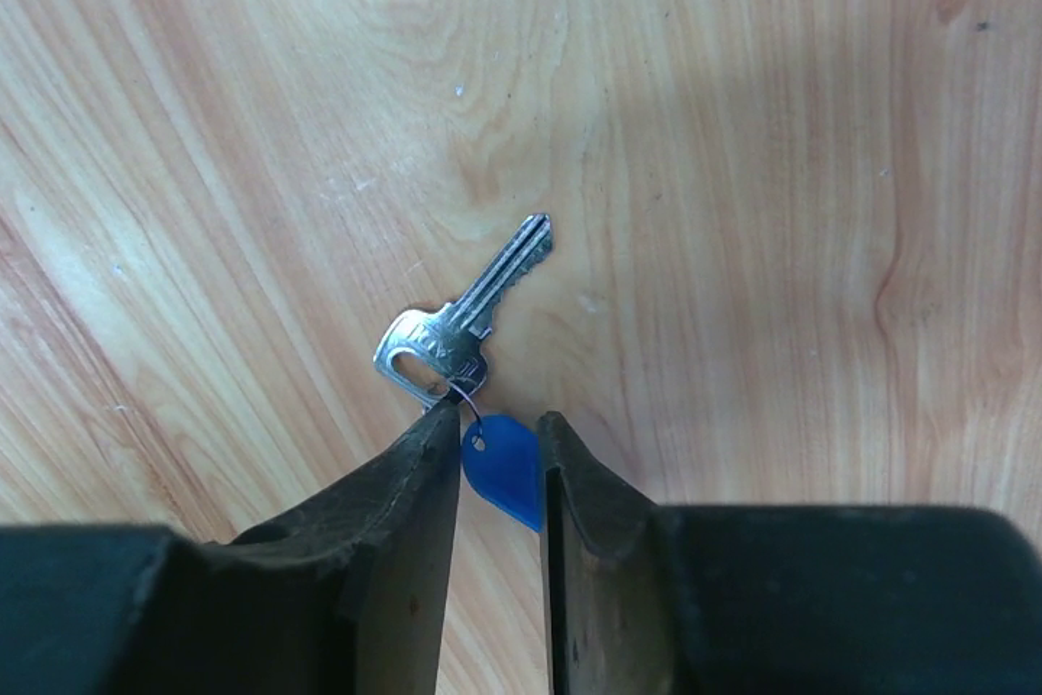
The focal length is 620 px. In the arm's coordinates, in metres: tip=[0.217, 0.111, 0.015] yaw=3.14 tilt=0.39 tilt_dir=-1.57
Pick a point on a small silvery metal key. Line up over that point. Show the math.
Small silvery metal key: at (439, 336)
Spot straight below the gripper: (496, 415)
Offset right in the picture ≈ -0.012 m
Offset up in the picture ≈ 0.020 m
Picture right, in the arm's axes = (cos(yaw), sin(yaw)) = (cos(3.14), sin(3.14)) = (-1.000, 0.002)
Picture up, in the arm's axes = (-sin(yaw), cos(yaw)) = (-0.002, -1.000)
Move = offset right × picture right + offset up × picture up = -0.012 × (-1.000, 0.002) + 0.020 × (-0.002, -1.000) = (0.012, -0.020) m
Target = tip + move = (0.217, 0.111) + (0.012, -0.020) = (0.229, 0.091) m
Distance to move = √(0.012² + (-0.020)²) = 0.023 m
Lined up before moving (within 0.02 m)? 0.023 ≥ 0.02, so no
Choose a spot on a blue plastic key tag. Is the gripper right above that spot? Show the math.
Blue plastic key tag: at (498, 456)
Spot straight below the gripper: (496, 415)
Offset right in the picture ≈ 0.001 m
Offset up in the picture ≈ -0.009 m
Picture right, in the arm's axes = (cos(yaw), sin(yaw)) = (cos(3.14), sin(3.14)) = (-1.000, 0.002)
Picture up, in the arm's axes = (-sin(yaw), cos(yaw)) = (-0.002, -1.000)
Move = offset right × picture right + offset up × picture up = 0.001 × (-1.000, 0.002) + (-0.009) × (-0.002, -1.000) = (-0.001, 0.009) m
Target = tip + move = (0.217, 0.111) + (-0.001, 0.009) = (0.216, 0.120) m
Distance to move = √((-0.001)² + 0.009²) = 0.009 m
Lined up (within 0.02 m)? 0.009 < 0.02, so yes
